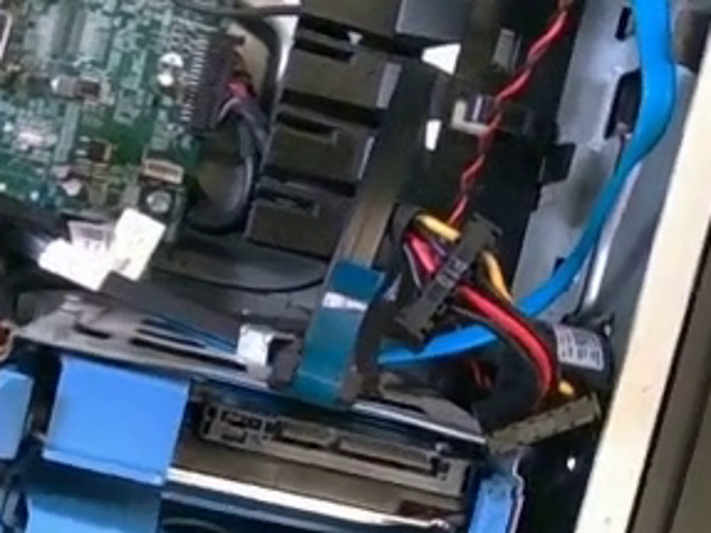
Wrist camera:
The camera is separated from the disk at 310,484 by 21 cm.
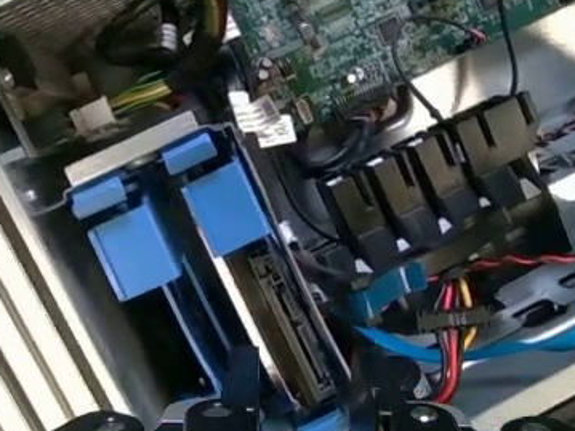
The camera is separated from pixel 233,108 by 28 cm.
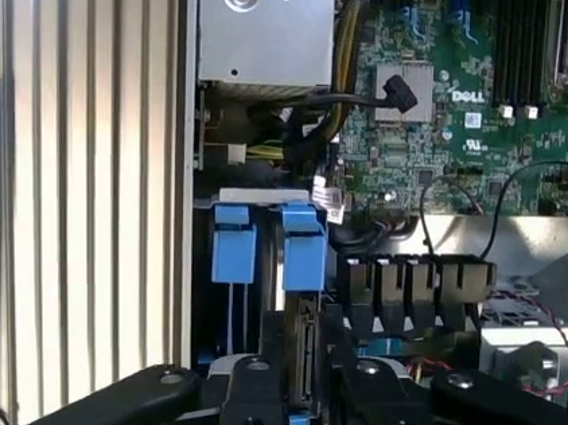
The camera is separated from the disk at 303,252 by 27 cm.
